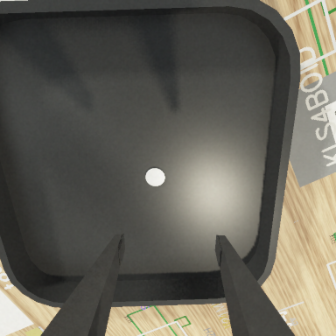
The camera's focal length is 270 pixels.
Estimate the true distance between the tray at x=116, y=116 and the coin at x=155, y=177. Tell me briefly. Around 7.2 cm.
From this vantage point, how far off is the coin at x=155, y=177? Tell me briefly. Maybe 28.5 cm.
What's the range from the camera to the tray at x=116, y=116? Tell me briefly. 26.4 cm, roughly.
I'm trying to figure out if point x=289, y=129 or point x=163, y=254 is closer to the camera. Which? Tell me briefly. Pretty sure it's point x=289, y=129.
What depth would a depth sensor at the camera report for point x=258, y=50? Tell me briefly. Close to 24.0 cm.
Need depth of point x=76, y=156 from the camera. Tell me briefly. About 27.9 cm from the camera.
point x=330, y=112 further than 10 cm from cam Yes
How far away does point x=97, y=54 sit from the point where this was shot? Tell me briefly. It's about 24.3 cm away.
